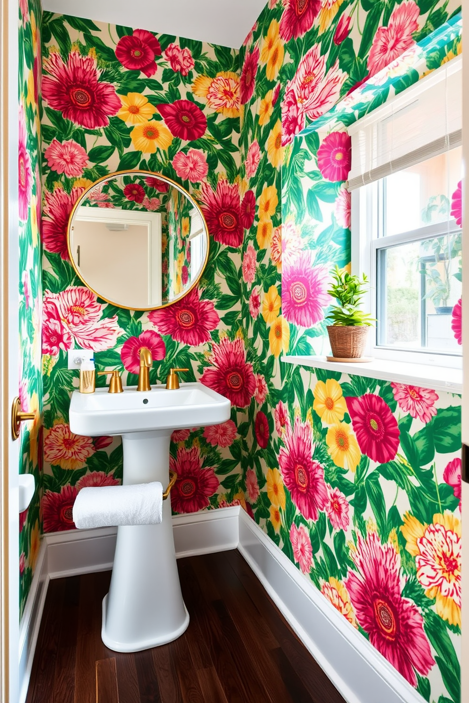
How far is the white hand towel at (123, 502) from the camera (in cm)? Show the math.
Edge pixels: (72, 508), (163, 502)
Real size: about 30.6 cm
Apparent size = sqrt((163 - 72)^2 + (508 - 502)^2) = 91 px
Focal length: about 430 px
Distance from the camera = focal length * real size / apparent size = 430 * 30.6 / 91 = 144.6 cm
